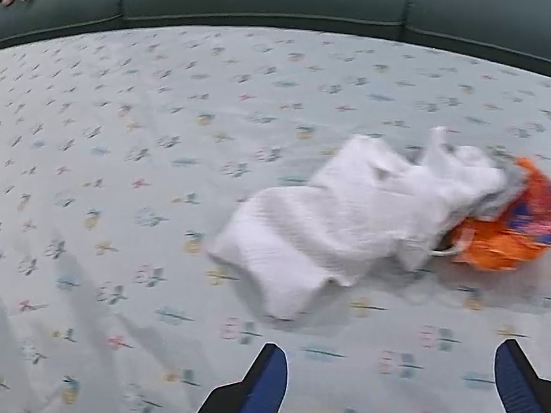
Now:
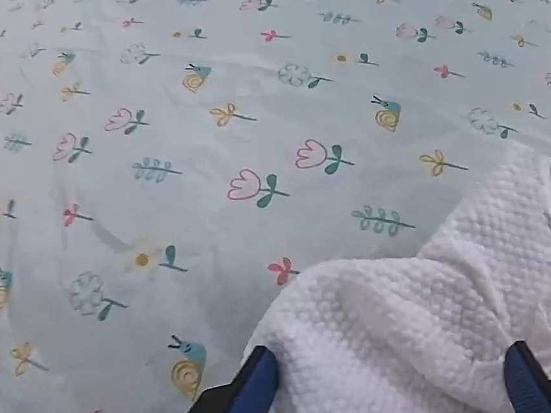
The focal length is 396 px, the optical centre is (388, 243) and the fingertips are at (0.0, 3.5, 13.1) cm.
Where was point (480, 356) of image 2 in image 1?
[330, 226]
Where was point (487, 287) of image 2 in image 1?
[336, 197]
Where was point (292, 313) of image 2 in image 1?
[244, 212]
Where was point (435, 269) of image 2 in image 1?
[309, 189]
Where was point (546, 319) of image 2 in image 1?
[367, 209]
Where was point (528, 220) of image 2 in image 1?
[359, 166]
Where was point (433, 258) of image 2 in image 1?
[310, 186]
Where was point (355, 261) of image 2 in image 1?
[271, 188]
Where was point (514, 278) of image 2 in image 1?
[351, 193]
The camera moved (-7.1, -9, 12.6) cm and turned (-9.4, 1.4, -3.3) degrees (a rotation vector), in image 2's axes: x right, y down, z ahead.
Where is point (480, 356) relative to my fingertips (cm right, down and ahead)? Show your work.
In image 1: (330, 226)
Lens distortion: small
With the camera's turn undone = (330, 226) rotated by (9.4, -1.4, 3.3) degrees = (322, 156)
Disparity in y = 156 - 356 = -200 px
Pixels from centre = 156 - 243 = -87 px
Depth = (focal length · move down - pixels from centre · move ahead) / disparity = (396 · (-9) - (-87) · 12.6) / (-200) = (-3564 - (-1096.2)) / (-200) = -2467.8 / (-200) = 12.3 cm
Right of the camera ≈ 3.0 cm
Down from the camera ≈ 3.7 cm
From the fingertips = (right, down, depth) - fingertips = (3.0, 3.7, 12.3) - (0.0, 3.5, 13.1) = (3.0, 0.2, -0.8) cm
Is that point where the fingertips would close? maybe
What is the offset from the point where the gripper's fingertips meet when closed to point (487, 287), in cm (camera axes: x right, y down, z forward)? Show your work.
In image 1: (336, 197)
Lens distortion: small
With the camera's turn undone = (336, 197) rotated by (9.4, -1.4, 3.3) degrees = (329, 126)
Disparity in y = 126 - 287 = -161 px
Pixels from centre = 126 - 243 = -117 px
Depth = (focal length · move down - pixels from centre · move ahead) / disparity = (396 · (-9) - (-117) · 12.6) / (-161) = (-3564 - (-1474.2)) / (-161) = -2089.8 / (-161) = 13.0 cm
Right of the camera ≈ 3.4 cm
Down from the camera ≈ 1.5 cm
From the fingertips = (right, down, depth) - fingertips = (3.4, 1.5, 13.0) - (0.0, 3.5, 13.1) = (3.4, -2.0, -0.1) cm
Is that point where the fingertips would close? no
